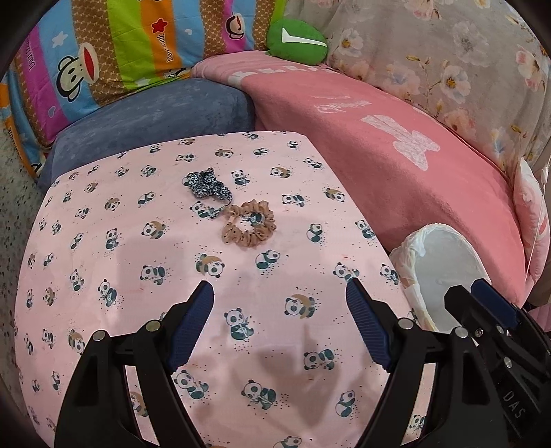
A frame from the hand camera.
[request] What is the true 3D distance from the point at [355, 71] to the point at [396, 192]?
1: 51.5 centimeters
2: 89.7 centimeters
[reply] 2
[request] What is the true 3D distance from the point at [236, 345] to the tan scrunchie near [249, 227]?
1: 9.0 centimeters
2: 3.2 centimeters
3: 15.2 centimeters
4: 5.4 centimeters
[reply] 3
[request] What is the true 3D distance from the point at [393, 83] to the point at [239, 293]?
1: 200.9 centimeters
2: 112.3 centimeters
[reply] 2
